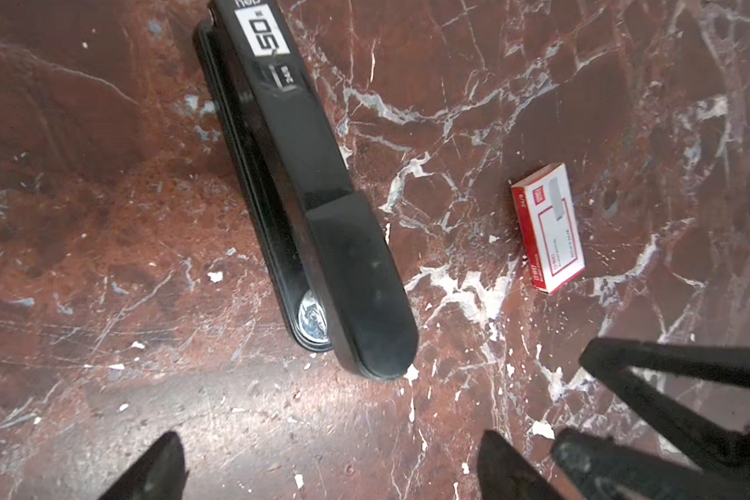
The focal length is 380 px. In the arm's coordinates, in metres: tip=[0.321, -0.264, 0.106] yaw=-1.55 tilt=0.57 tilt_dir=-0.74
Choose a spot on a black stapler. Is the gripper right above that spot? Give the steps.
Black stapler: pixel (344, 304)
Spot straight below the gripper: (243, 340)
Error right in the image ≈ 0.021 m
Error up in the image ≈ 0.028 m
Image right, in the arm's axes = (cos(yaw), sin(yaw)) = (cos(-1.55), sin(-1.55)) = (0.021, -1.000)
Image up, in the arm's axes = (-sin(yaw), cos(yaw)) = (1.000, 0.021)
Move = error right × image right + error up × image up = 0.021 × (0.021, -1.000) + 0.028 × (1.000, 0.021) = (0.028, -0.020) m
Goal = tip + move = (0.321, -0.264) + (0.028, -0.020) = (0.349, -0.284) m
Distance to move = √(0.028² + (-0.020)²) = 0.034 m
Lined up (within 0.02 m)? 0.034 ≥ 0.02, so no
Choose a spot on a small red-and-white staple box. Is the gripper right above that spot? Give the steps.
Small red-and-white staple box: pixel (542, 192)
Spot straight below the gripper: (243, 340)
Error right in the image ≈ 0.188 m
Error up in the image ≈ 0.069 m
Image right, in the arm's axes = (cos(yaw), sin(yaw)) = (cos(-1.55), sin(-1.55)) = (0.021, -1.000)
Image up, in the arm's axes = (-sin(yaw), cos(yaw)) = (1.000, 0.021)
Move = error right × image right + error up × image up = 0.188 × (0.021, -1.000) + 0.069 × (1.000, 0.021) = (0.073, -0.187) m
Goal = tip + move = (0.321, -0.264) + (0.073, -0.187) = (0.394, -0.451) m
Distance to move = √(0.073² + (-0.187)²) = 0.201 m
Lined up (within 0.02 m)? 0.201 ≥ 0.02, so no
